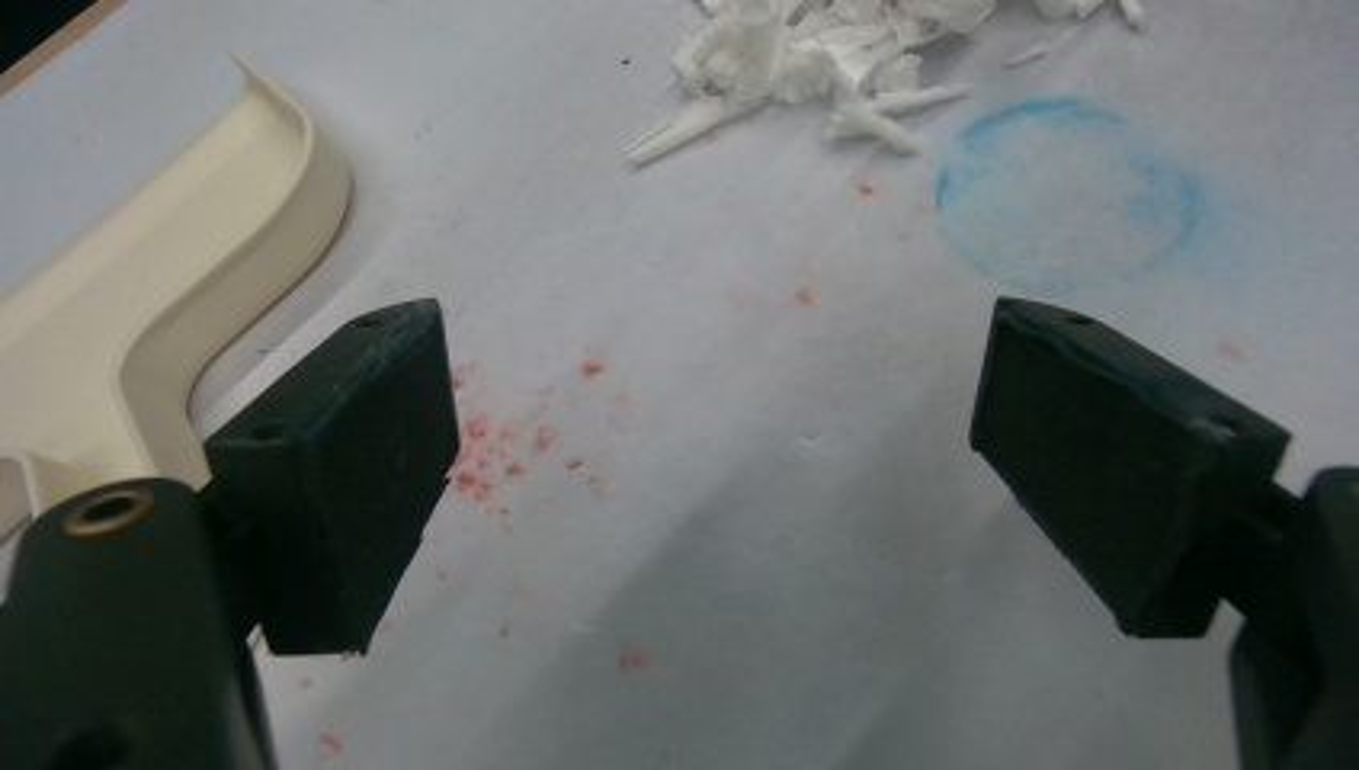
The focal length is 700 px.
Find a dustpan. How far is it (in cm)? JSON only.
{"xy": [158, 274], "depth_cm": 20.4}
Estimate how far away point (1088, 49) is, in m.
0.15
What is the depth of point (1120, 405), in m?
0.07
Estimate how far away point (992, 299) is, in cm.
12.8
